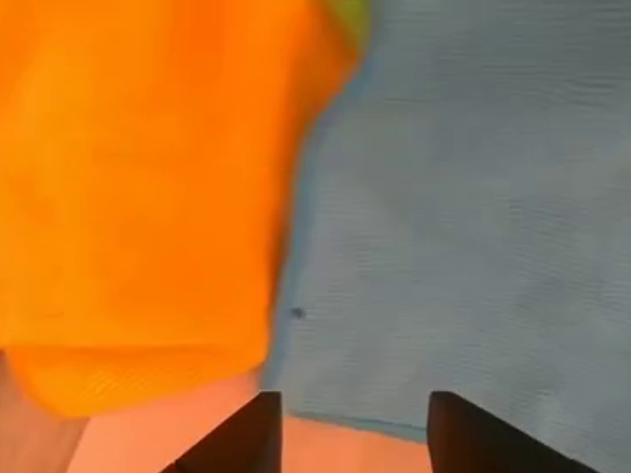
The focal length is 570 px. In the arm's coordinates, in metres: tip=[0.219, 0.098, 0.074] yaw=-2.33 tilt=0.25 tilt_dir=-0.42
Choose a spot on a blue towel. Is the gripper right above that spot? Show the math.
Blue towel: at (583, 242)
Going straight down, the gripper lands at: (362, 341)
Offset right in the image: about 0.065 m
Offset up in the image: about 0.033 m
Image right, in the arm's axes = (cos(yaw), sin(yaw)) = (cos(-2.33), sin(-2.33)) = (-0.688, -0.725)
Image up, in the arm's axes = (-sin(yaw), cos(yaw)) = (0.725, -0.688)
Move = offset right * image right + offset up * image up = 0.065 * (-0.688, -0.725) + 0.033 * (0.725, -0.688) = (-0.021, -0.070) m
Goal = tip + move = (0.219, 0.098) + (-0.021, -0.070) = (0.198, 0.028) m
Distance to move = sqrt((-0.021)^2 + (-0.070)^2) = 0.073 m
Lined up (within 0.02 m)? 0.073 >= 0.02, so no
